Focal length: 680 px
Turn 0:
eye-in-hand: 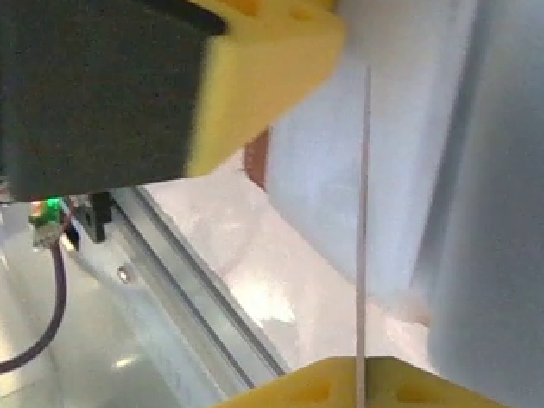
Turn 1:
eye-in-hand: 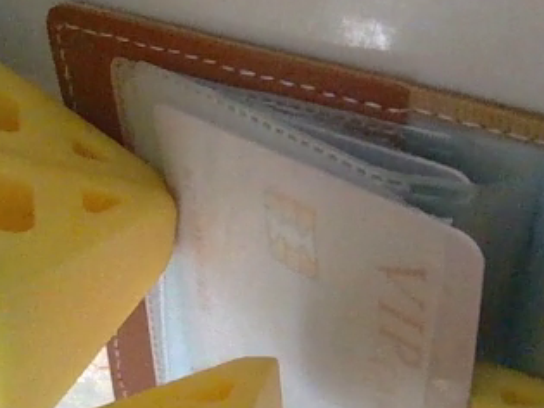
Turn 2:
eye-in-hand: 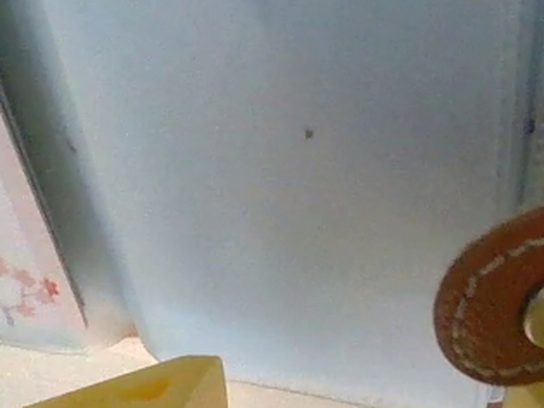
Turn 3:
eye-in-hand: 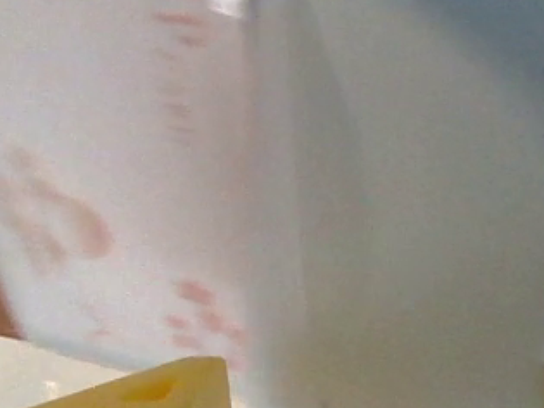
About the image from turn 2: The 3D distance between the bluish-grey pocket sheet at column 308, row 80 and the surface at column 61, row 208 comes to 46 mm.
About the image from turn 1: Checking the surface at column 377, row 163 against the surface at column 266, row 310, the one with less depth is the surface at column 377, row 163.
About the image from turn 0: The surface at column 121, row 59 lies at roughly 111 mm from the camera.
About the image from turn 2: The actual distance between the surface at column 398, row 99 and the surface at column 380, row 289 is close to 30 mm.
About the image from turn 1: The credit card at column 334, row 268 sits 84 mm from the camera.
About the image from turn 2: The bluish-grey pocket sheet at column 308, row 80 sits 75 mm from the camera.
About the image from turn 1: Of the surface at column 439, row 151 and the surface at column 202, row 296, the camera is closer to the surface at column 439, row 151.
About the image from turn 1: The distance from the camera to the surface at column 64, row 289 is 87 mm.
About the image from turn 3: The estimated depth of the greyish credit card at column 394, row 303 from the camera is 89 mm.
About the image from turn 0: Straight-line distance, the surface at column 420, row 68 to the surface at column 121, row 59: 54 mm.
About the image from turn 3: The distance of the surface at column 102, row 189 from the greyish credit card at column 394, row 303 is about 49 mm.
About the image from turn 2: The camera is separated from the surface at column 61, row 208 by 103 mm.
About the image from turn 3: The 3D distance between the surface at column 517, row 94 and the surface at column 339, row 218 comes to 27 mm.
